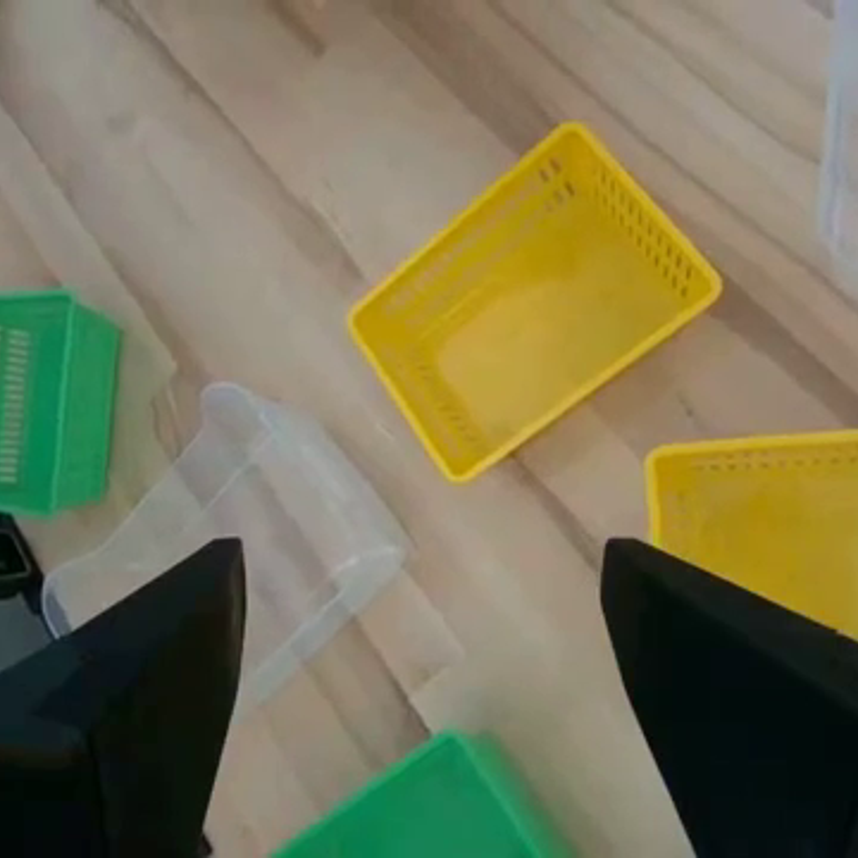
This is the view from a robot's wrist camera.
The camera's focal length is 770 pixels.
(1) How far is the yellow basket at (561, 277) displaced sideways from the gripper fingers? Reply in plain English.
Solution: The side-to-side move that centers the gripper on the yellow basket at (561, 277) is 9.9 cm right.
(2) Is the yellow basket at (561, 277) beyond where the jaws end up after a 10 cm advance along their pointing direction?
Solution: Yes.
